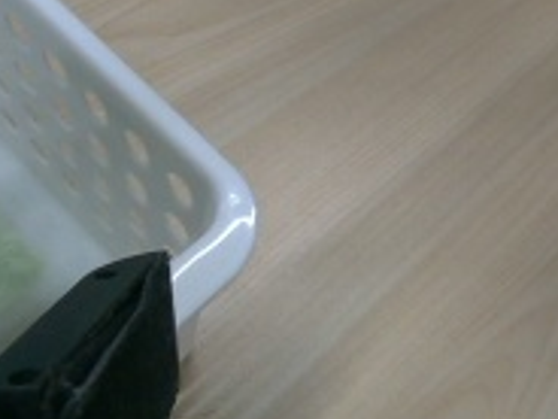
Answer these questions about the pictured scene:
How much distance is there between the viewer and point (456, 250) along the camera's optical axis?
23.9cm

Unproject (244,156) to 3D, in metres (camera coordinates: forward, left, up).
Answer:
(0.247, 0.012, 0.019)

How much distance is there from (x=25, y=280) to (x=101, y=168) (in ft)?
0.125

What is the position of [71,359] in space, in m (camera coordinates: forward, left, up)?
(0.072, 0.021, -0.016)

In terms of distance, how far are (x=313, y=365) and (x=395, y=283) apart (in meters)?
0.043

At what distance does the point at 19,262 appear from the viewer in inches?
7.30

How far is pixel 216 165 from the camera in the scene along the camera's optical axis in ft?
0.460

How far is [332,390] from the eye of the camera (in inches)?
8.01

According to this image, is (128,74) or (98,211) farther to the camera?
(98,211)

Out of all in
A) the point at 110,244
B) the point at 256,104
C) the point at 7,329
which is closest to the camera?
the point at 7,329

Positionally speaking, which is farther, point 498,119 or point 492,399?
point 498,119

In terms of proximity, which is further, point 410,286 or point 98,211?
point 410,286

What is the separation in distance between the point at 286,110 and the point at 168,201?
113 mm

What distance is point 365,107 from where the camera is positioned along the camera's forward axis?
0.270m

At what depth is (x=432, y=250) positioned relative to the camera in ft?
0.778

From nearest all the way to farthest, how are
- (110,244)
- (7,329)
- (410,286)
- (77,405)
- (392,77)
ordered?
(77,405) → (7,329) → (110,244) → (410,286) → (392,77)

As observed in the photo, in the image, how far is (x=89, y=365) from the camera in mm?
73

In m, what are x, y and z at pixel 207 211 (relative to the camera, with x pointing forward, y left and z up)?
(0.143, 0.014, 0.000)

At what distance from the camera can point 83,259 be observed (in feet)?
0.702

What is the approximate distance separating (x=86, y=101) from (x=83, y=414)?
10.8 centimetres

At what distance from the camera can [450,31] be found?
0.304m

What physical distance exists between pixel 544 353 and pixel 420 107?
113mm
